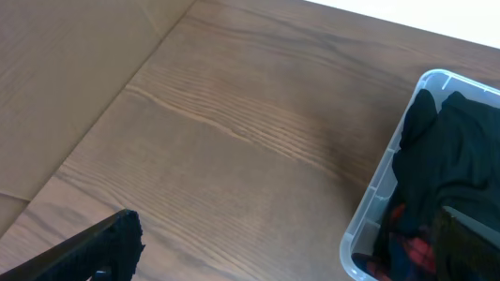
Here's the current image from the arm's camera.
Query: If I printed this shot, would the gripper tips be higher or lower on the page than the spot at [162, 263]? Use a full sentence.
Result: In the shot, the gripper tips appear higher than the spot at [162, 263].
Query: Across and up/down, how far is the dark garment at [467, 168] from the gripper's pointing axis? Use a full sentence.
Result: To center the dark garment at [467, 168] on the tool axis, the gripper moves 0.200 m to the right and 0.117 m down.
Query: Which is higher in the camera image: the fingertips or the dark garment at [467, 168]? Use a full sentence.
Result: The dark garment at [467, 168] is higher in the camera image.
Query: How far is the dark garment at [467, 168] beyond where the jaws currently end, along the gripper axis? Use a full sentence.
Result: In the gripper's forward direction, the gap from the tips to the dark garment at [467, 168] measures 0.192 m.
